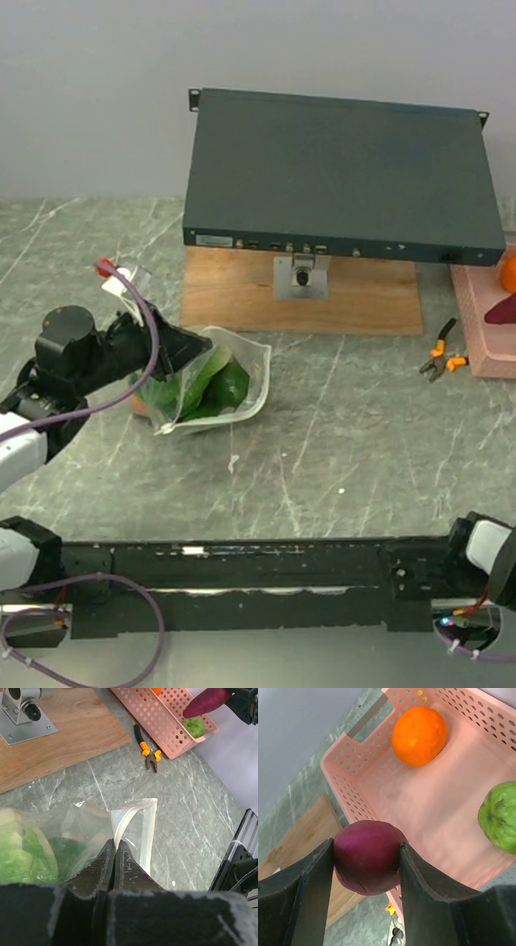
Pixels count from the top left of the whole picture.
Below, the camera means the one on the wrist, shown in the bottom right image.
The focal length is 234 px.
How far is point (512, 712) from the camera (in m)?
0.22
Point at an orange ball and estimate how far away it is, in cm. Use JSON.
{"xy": [418, 735], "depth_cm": 31.4}
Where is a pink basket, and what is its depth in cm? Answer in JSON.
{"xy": [476, 739], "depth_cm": 31.7}
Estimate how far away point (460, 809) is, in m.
0.30
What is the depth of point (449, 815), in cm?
31.1
